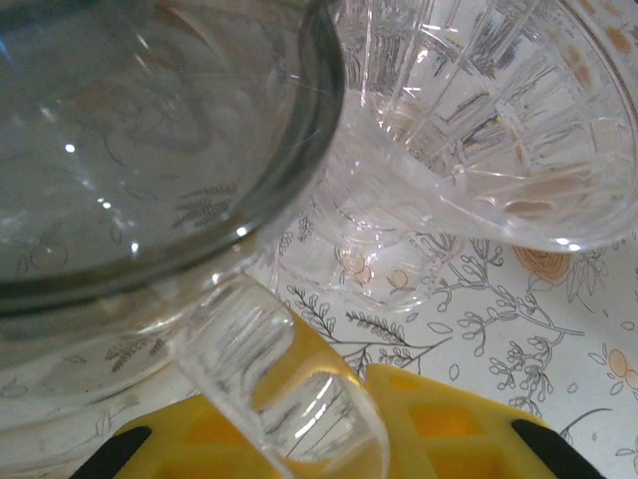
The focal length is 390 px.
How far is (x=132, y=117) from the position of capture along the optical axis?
14.6 centimetres

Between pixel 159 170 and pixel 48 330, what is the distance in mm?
62

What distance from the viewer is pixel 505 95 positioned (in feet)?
0.77

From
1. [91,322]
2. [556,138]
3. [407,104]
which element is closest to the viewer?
[91,322]

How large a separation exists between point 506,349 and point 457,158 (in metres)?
0.10

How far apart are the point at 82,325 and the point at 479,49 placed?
257mm

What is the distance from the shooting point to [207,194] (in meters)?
0.14

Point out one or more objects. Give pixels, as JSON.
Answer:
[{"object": "clear ribbed glass dripper", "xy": [488, 110]}, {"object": "glass server", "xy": [130, 150]}]

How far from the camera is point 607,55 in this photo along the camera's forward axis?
30.1 cm

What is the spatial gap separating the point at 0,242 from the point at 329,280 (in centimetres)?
10.4

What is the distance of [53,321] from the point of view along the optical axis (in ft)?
0.36

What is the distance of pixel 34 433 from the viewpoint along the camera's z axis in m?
0.10

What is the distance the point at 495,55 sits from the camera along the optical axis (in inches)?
9.68

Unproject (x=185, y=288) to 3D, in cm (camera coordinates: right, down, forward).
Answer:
(-4.5, 1.6, 12.7)

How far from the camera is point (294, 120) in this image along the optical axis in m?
0.17

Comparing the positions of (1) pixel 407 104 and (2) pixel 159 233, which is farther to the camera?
(1) pixel 407 104

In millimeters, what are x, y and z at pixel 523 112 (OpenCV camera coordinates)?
(122, -77, 233)

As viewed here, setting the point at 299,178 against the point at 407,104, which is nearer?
the point at 299,178
